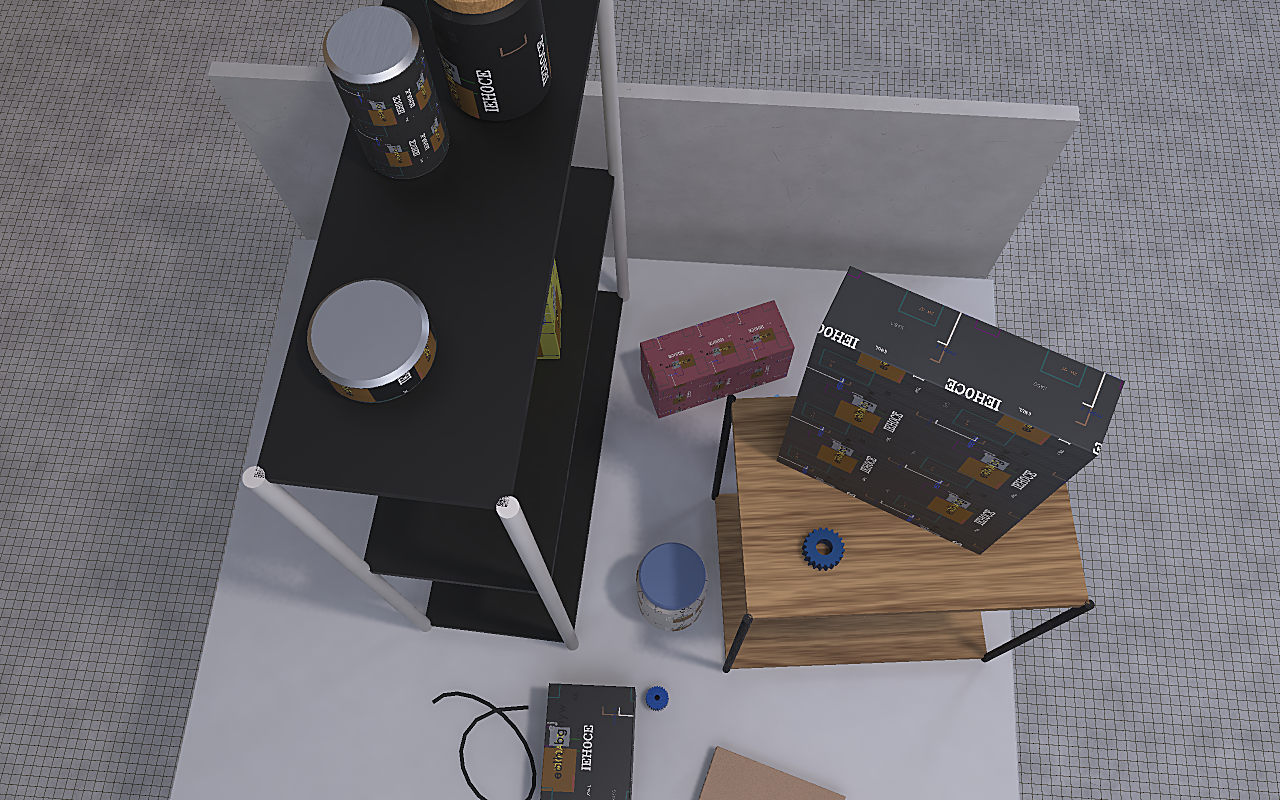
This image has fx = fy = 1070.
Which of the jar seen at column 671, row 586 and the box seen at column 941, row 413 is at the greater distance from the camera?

The jar

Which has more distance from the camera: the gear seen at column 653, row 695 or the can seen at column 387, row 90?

The gear

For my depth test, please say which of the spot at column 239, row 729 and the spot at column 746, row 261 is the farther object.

The spot at column 746, row 261

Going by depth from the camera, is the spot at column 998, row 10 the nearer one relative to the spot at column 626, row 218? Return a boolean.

False

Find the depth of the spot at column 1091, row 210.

239 cm

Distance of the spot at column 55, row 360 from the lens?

229 cm

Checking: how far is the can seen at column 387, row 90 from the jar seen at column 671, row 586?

64 cm

